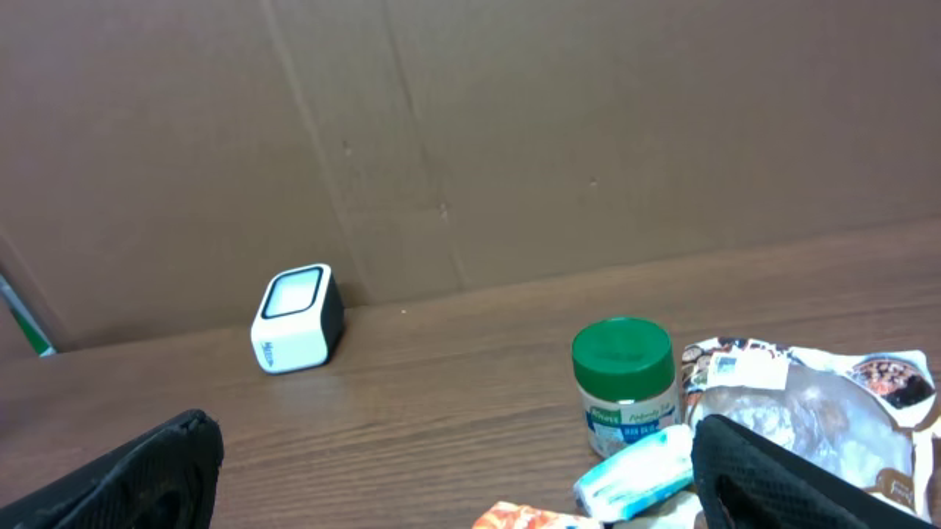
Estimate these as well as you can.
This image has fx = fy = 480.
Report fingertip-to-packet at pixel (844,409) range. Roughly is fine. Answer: 31 centimetres.
